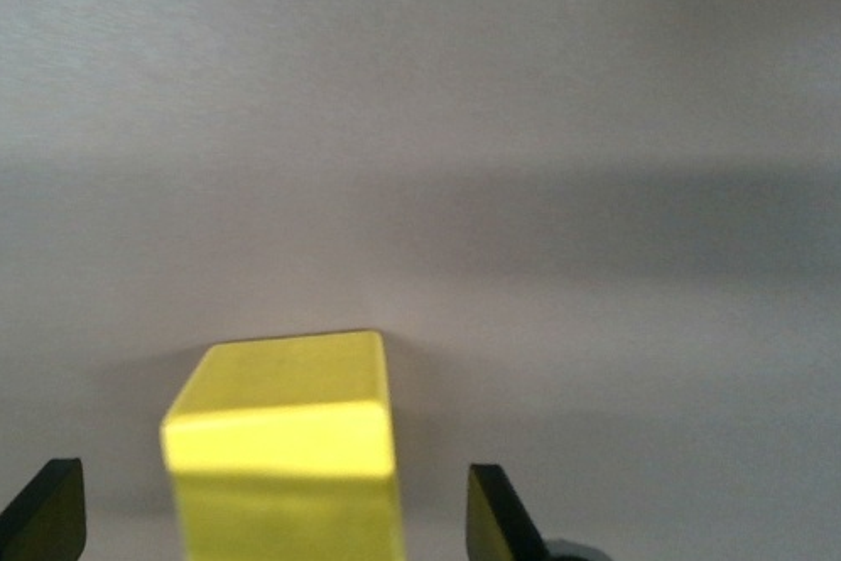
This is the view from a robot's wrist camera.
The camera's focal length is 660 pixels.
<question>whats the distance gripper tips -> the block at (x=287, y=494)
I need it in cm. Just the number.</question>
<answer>2.0</answer>
